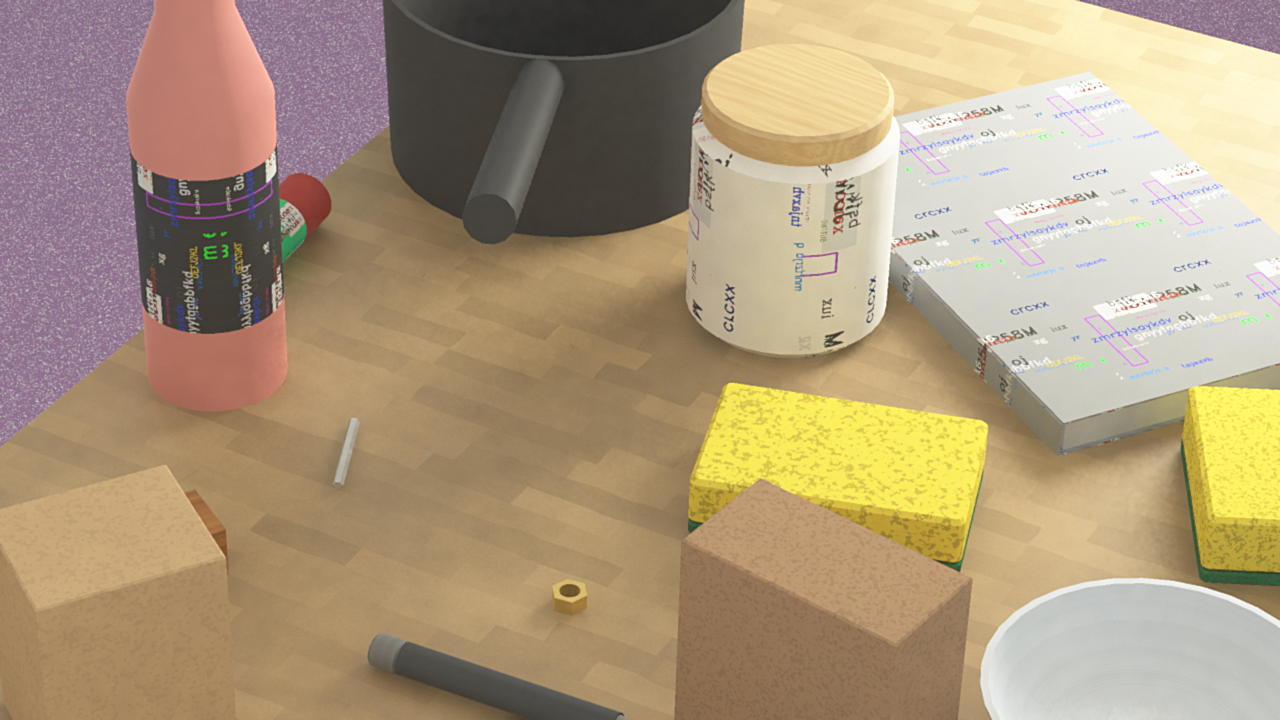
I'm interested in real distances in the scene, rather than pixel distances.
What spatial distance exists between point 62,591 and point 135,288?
1822 millimetres

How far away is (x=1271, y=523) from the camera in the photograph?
1.268 m

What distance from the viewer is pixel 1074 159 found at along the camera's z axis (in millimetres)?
1519

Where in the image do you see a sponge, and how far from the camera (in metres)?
[847, 464], 1.299 metres

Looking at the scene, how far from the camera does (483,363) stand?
1.400 meters

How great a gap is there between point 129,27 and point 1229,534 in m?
2.218

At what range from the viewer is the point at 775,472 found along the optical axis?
129.3 centimetres

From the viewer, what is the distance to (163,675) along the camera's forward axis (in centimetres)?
115.7

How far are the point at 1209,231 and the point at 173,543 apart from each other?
1.801 feet

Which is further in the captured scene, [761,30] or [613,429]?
[761,30]

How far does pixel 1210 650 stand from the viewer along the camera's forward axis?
4.035ft

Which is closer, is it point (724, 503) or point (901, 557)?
point (901, 557)

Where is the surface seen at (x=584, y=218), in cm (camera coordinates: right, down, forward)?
(-2.5, -6.5, 147.9)

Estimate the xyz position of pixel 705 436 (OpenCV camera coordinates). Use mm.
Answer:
(27, 31, 1316)

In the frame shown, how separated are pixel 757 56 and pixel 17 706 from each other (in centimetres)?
43.6

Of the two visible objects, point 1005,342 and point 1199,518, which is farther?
point 1005,342

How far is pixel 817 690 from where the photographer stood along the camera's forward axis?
1145 mm

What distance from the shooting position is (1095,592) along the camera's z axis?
1233 mm
